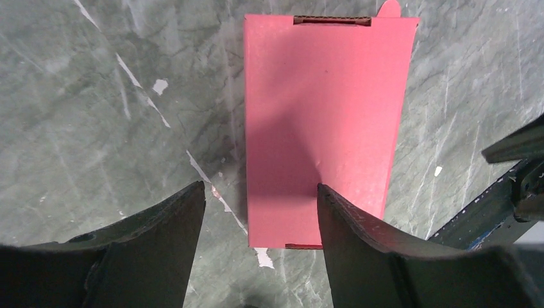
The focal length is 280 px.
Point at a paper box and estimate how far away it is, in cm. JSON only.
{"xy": [327, 63], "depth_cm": 12.9}
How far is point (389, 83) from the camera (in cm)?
13.5
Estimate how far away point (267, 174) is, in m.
0.148
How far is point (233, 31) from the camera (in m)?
0.147
